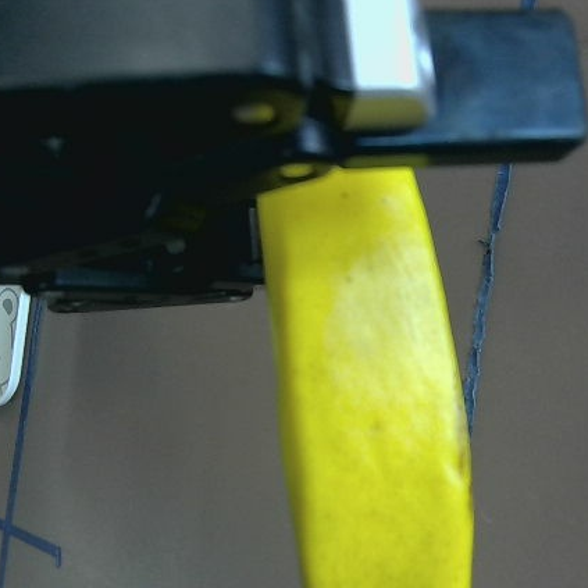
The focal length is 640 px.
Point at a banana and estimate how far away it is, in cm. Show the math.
Position in the image: (377, 459)
Edge pixels: (281, 423), (463, 405)
Span in the image = sqrt((463 - 281)^2 + (423 - 405)^2) = 183 px
Physical span ≈ 3.2 cm
Depth = focal length * physical span / span in the image = 640 * 3.2 / 183 = 11.2 cm
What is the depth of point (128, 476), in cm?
50.6
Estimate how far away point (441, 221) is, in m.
0.390
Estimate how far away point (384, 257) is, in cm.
11.3
